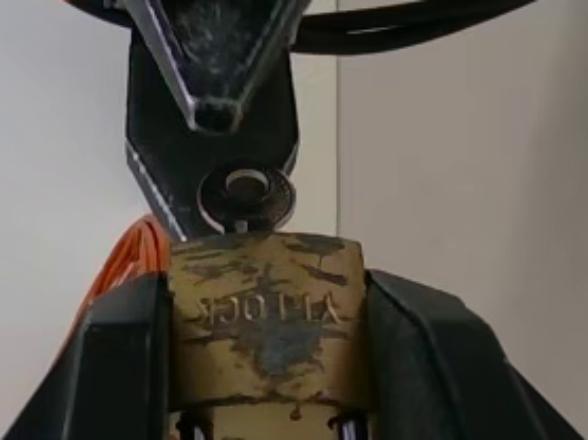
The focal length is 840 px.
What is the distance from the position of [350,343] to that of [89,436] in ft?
0.124

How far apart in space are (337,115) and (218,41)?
43.7 centimetres

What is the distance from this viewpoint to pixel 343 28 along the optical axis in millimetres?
199

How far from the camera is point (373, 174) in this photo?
0.447 m

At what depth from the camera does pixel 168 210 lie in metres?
0.121

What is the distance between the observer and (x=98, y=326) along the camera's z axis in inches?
3.10

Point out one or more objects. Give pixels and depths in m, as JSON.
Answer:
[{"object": "brass padlock", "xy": [271, 335], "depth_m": 0.092}]

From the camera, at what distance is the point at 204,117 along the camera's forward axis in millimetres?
100

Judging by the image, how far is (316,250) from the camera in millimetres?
100

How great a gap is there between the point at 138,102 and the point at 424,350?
78 mm

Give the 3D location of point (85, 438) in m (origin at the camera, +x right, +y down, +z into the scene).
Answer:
(-0.016, 0.017, 0.064)

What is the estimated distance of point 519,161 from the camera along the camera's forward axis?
12.84 inches

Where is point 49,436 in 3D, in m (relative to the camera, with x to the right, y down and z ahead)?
(-0.020, 0.018, 0.066)

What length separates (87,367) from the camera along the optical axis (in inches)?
2.85
